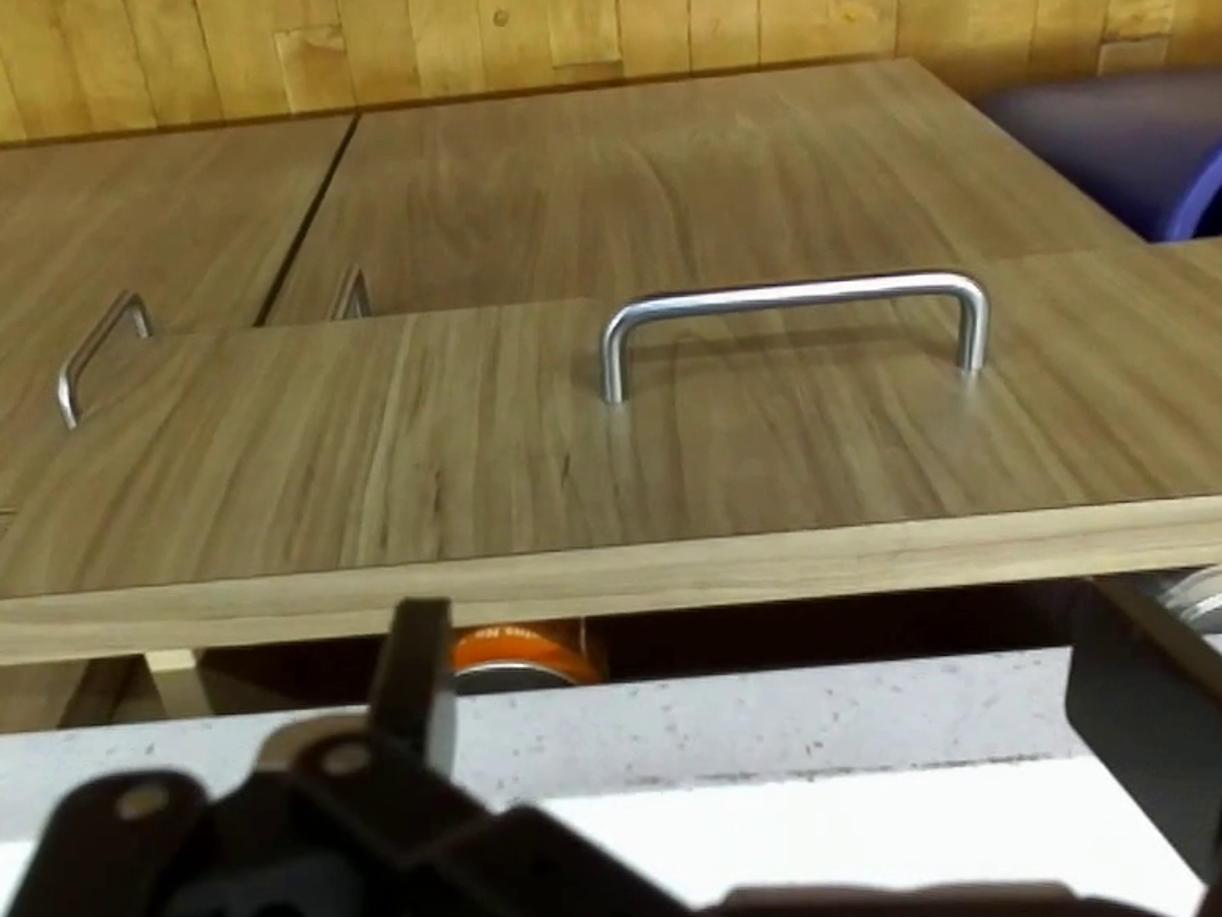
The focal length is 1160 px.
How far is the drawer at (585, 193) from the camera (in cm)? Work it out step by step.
True span ≈ 41.8 cm
Edges: (315, 218), (1028, 153)
Span in the image = √((1028 − 315)² + (218 − 153)²) = 716 px
Depth = focal length × true span / span in the image = 1160 × 41.8 / 716 = 67.7 cm
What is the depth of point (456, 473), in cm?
32.9
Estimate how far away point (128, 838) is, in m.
0.103
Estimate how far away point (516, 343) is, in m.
0.391
